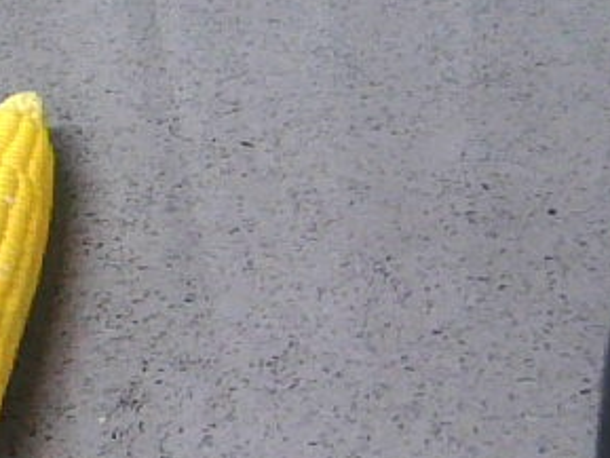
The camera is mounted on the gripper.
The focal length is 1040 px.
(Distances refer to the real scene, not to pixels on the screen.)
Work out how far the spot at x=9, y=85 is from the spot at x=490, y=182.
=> 9.0 in
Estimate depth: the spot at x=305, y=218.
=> 15.7 in
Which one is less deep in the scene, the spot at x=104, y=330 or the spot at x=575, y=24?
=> The spot at x=104, y=330
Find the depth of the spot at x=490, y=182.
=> 16.0 in
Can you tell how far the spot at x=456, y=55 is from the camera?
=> 18.5 in
